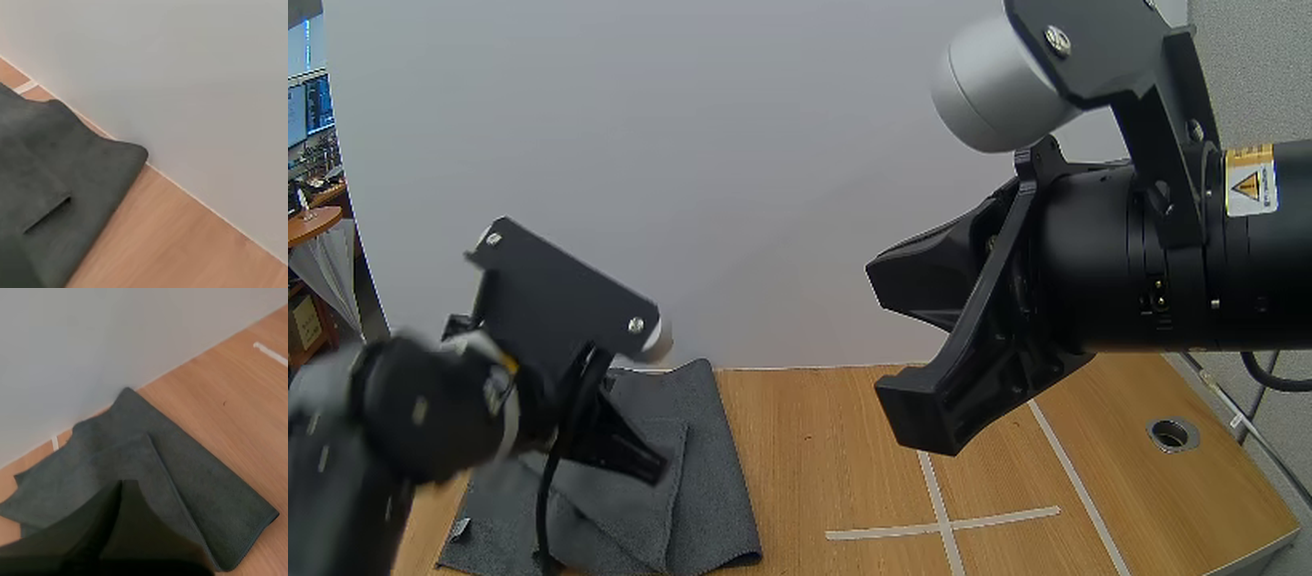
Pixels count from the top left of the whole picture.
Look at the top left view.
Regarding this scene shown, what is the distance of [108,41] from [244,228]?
10.38 inches

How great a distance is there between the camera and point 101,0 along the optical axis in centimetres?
63.4

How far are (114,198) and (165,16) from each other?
0.205m

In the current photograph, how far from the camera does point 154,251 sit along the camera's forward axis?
1.973 ft

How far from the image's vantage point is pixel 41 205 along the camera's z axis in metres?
0.586

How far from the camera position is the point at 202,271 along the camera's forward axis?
0.603 m

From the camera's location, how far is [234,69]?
579 millimetres

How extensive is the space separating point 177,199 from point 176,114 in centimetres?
10.1

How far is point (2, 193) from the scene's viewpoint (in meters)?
0.582

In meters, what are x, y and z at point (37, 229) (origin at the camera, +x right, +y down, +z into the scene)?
(-0.108, 0.087, 0.563)

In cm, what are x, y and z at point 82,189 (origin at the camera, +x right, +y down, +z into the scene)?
(-6.9, 5.0, 62.5)

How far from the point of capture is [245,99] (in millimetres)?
589

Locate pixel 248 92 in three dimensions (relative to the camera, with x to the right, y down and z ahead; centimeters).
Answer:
(10.3, -5.2, 58.2)

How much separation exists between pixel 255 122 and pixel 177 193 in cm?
14.0

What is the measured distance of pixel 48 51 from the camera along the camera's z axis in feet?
2.366

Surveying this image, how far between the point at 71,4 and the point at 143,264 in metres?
0.312

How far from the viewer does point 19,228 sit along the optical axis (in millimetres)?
553

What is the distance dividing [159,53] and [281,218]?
0.715 feet
